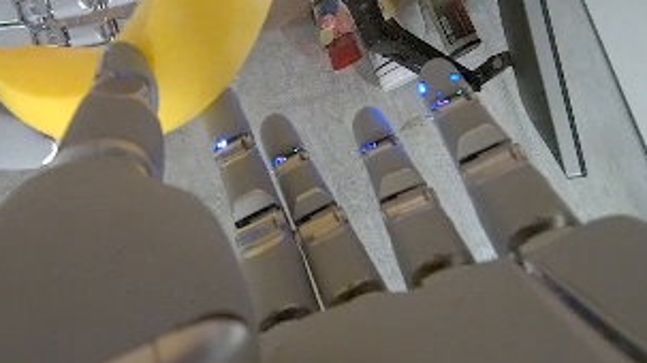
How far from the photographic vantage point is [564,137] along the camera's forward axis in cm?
68.8

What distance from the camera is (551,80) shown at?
68.3cm

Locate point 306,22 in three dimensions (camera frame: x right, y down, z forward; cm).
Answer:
(-5.0, -36.0, 116.2)

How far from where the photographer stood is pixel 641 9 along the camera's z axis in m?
1.90

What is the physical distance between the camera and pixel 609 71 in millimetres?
2034

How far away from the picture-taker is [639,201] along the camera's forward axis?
1937 mm

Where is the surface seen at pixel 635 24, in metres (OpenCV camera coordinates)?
(1.150, -0.544, 1.938)

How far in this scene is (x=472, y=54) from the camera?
121.3 centimetres

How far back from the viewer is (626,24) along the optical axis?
1.96 meters

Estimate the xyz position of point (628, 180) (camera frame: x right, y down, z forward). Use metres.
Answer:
(1.116, -0.005, 1.925)

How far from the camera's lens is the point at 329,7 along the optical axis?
3.401 ft

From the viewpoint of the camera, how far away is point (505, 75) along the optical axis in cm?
152.5
